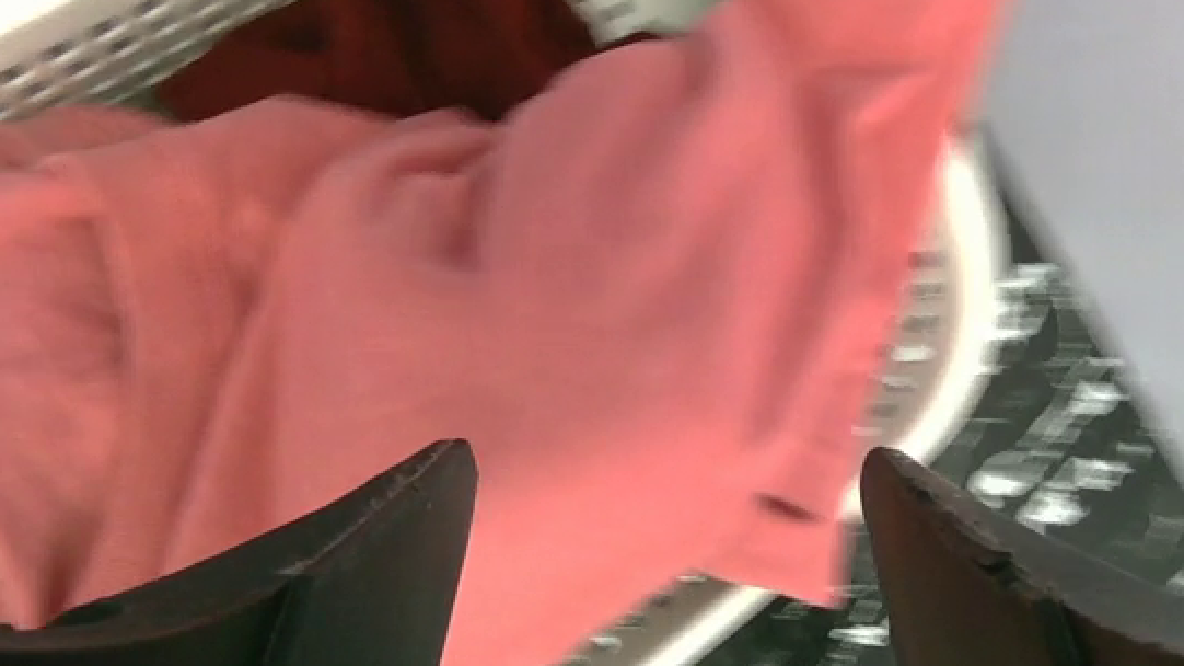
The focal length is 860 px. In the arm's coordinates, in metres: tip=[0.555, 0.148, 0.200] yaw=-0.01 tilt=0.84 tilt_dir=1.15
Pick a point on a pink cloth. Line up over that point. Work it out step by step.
Pink cloth: at (629, 288)
Spot straight below the gripper: (580, 416)
Error right in the image ≈ 0.013 m
Error up in the image ≈ 0.029 m
Image right, in the arm's axes = (cos(yaw), sin(yaw)) = (cos(-0.01), sin(-0.01)) = (1.000, -0.010)
Image up, in the arm's axes = (-sin(yaw), cos(yaw)) = (0.010, 1.000)
Move = error right · image right + error up · image up = 0.013 · (1.000, -0.010) + 0.029 · (0.010, 1.000) = (0.013, 0.029) m
Target = tip + move = (0.555, 0.148) + (0.013, 0.029) = (0.568, 0.177) m
Distance to move = √(0.013² + 0.029²) = 0.032 m
Lined up to begin with (within 0.02 m)? 0.032 ≥ 0.02, so no
